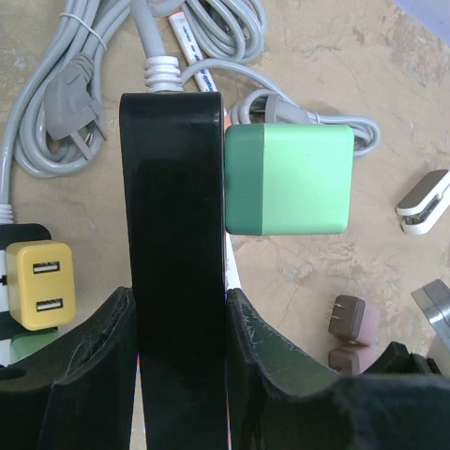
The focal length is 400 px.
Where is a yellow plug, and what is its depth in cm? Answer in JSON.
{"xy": [40, 281], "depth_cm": 18.9}
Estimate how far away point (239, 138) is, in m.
0.14
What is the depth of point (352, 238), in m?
0.44
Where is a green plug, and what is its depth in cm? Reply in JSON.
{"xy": [289, 159], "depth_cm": 14.3}
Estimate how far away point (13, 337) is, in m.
0.22
